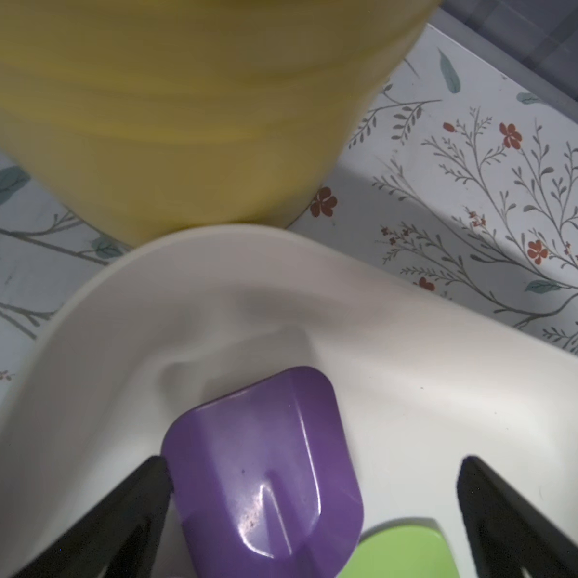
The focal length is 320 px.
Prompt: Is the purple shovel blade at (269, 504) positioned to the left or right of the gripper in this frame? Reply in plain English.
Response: The purple shovel blade at (269, 504) lies to the gripper's left.

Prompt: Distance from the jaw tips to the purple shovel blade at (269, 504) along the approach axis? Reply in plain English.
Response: Measured along the approach axis, the fingertips are short of the purple shovel blade at (269, 504) by 18 mm.

